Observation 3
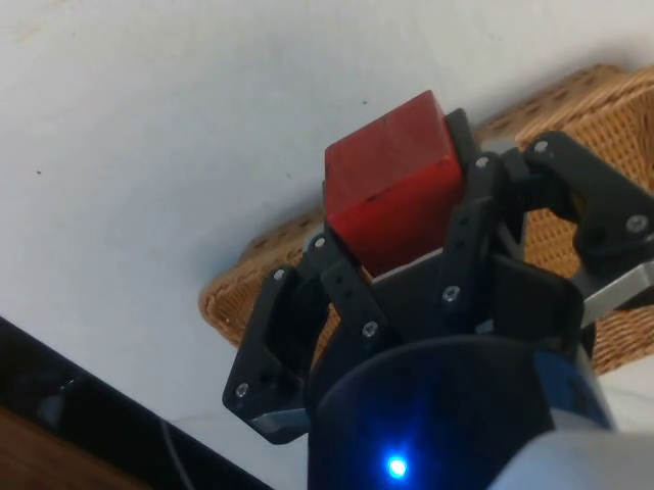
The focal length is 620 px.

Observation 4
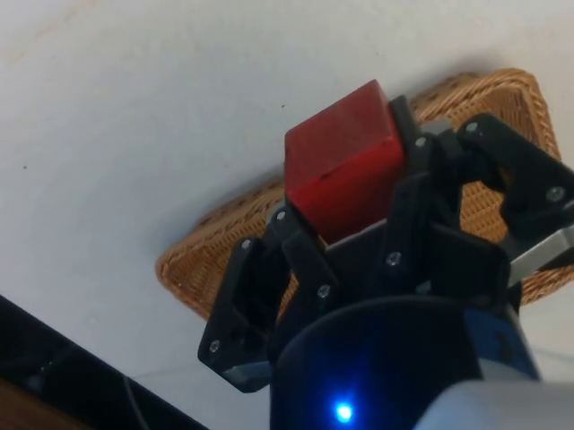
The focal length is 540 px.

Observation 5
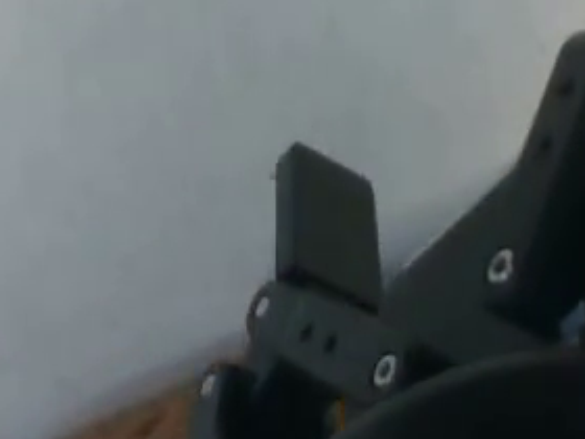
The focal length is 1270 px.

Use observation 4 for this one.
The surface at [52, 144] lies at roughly fifty-one centimetres from the camera.
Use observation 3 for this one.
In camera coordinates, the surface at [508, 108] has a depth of forty-five centimetres.
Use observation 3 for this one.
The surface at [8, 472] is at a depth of ninety centimetres.
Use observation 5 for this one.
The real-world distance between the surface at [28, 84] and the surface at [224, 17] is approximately six centimetres.
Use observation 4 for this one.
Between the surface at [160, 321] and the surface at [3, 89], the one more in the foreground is the surface at [3, 89].
